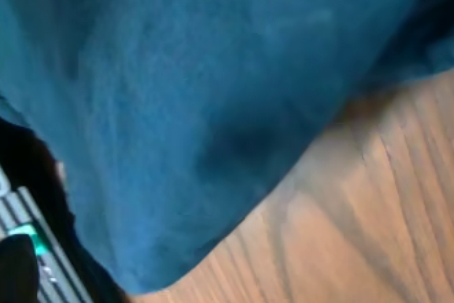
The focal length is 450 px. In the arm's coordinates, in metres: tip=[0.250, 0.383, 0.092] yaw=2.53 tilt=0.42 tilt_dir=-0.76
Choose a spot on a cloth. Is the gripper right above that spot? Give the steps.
Cloth: pixel (219, 4)
Spot straight below the gripper: (359, 105)
Offset right in the image ≈ -0.020 m
Offset up in the image ≈ 0.051 m
Image right, in the arm's axes = (cos(yaw), sin(yaw)) = (cos(2.53), sin(2.53)) = (-0.819, 0.574)
Image up, in the arm's axes = (-sin(yaw), cos(yaw)) = (-0.574, -0.819)
Move = offset right × image right + offset up × image up = -0.020 × (-0.819, 0.574) + 0.051 × (-0.574, -0.819) = (-0.013, -0.053) m
New position = tip + move = (0.250, 0.383) + (-0.013, -0.053) = (0.237, 0.330) m
Distance to move = √((-0.013)² + (-0.053)²) = 0.055 m
Lined up (within 0.02 m)? 0.055 ≥ 0.02, so no
